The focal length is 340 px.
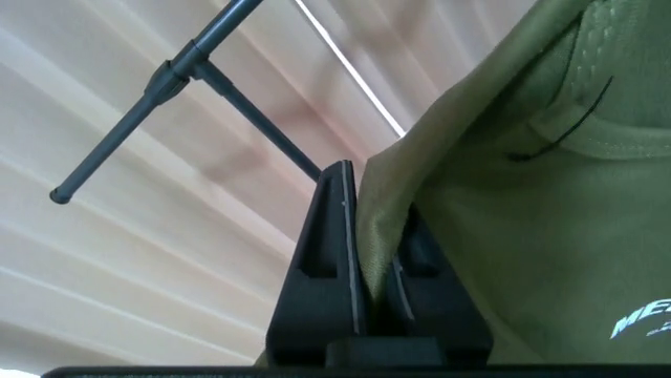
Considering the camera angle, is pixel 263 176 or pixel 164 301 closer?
pixel 263 176

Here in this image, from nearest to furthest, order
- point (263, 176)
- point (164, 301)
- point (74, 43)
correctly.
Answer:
1. point (74, 43)
2. point (263, 176)
3. point (164, 301)

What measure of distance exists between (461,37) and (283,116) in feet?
1.305

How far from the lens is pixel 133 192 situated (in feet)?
2.630

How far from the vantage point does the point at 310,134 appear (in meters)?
0.782

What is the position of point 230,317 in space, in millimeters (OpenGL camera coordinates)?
(-341, -431, -1151)

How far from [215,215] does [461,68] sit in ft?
2.252

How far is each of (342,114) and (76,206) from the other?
65.8cm

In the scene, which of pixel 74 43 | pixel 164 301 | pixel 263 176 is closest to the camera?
pixel 74 43

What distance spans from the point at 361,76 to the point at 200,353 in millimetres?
1149

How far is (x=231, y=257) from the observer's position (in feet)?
3.201

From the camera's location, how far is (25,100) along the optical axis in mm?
641

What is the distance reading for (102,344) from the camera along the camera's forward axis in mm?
1102

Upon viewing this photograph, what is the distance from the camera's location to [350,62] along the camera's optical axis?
2.169 feet

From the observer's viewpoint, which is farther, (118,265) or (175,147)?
(118,265)

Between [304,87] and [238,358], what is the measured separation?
1093 millimetres

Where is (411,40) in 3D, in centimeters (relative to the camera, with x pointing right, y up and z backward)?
(15.9, 29.7, -67.6)

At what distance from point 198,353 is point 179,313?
257 millimetres

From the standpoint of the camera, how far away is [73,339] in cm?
105.2

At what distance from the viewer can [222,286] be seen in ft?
3.434

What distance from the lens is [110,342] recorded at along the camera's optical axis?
110.9 cm

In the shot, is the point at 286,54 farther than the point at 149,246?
No

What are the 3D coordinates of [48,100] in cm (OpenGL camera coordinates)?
(-53.8, 17.0, -64.7)
